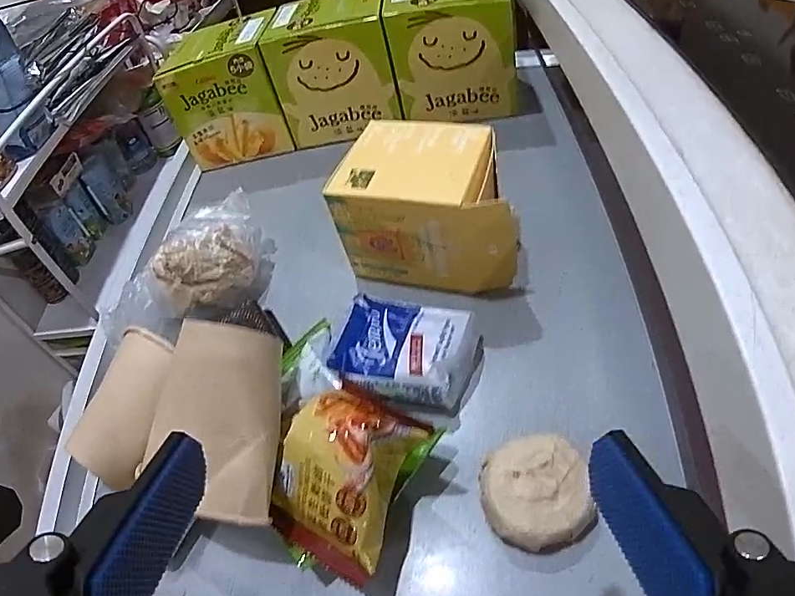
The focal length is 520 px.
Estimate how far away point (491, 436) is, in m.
0.26
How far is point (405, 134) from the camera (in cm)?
30.6
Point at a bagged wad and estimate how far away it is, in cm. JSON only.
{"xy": [209, 256], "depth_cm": 31.7}
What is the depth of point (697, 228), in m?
0.16
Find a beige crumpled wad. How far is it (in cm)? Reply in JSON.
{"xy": [539, 490], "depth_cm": 21.0}
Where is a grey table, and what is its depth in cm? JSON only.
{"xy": [558, 327], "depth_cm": 29.0}
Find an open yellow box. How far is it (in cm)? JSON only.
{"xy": [425, 203], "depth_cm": 26.7}
